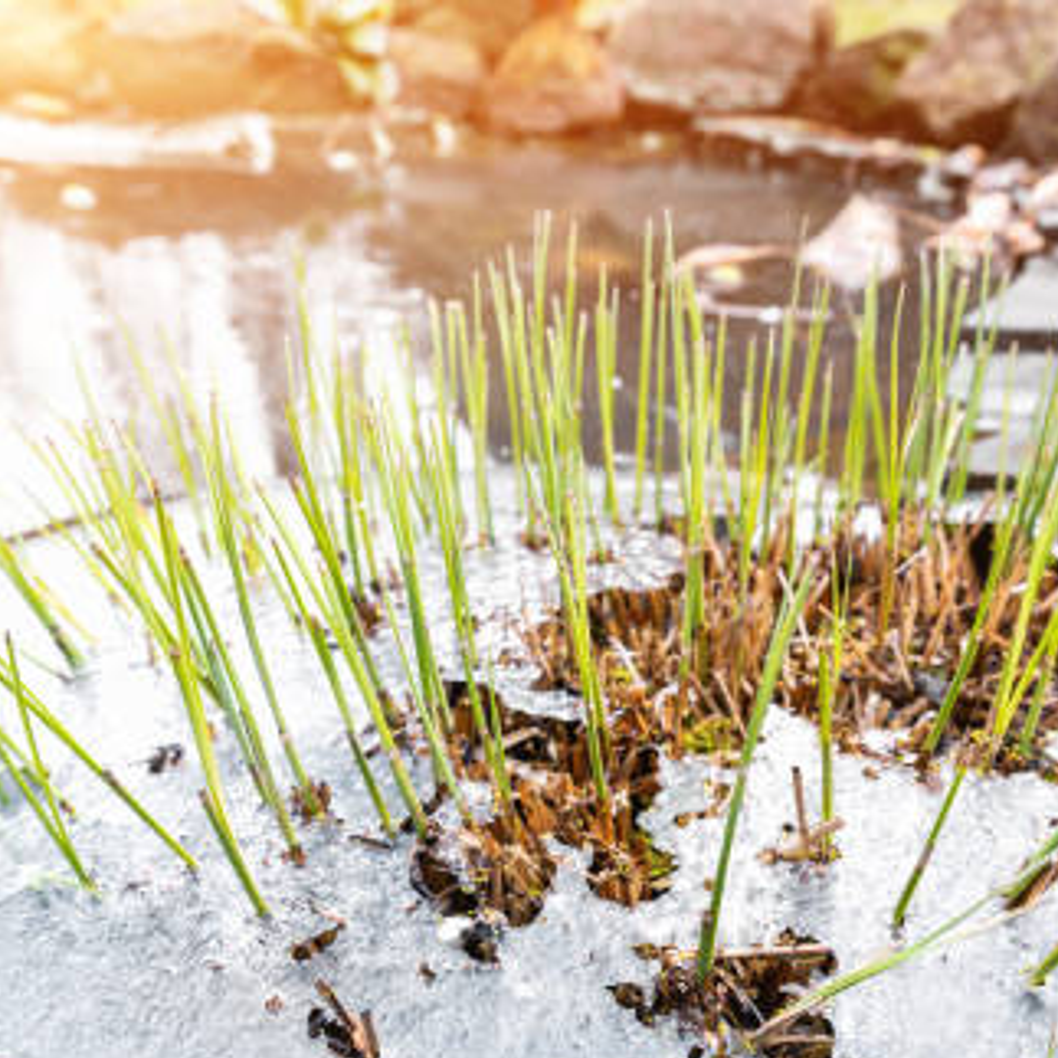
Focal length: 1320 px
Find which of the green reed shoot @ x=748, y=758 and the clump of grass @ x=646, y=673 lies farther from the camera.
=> The clump of grass
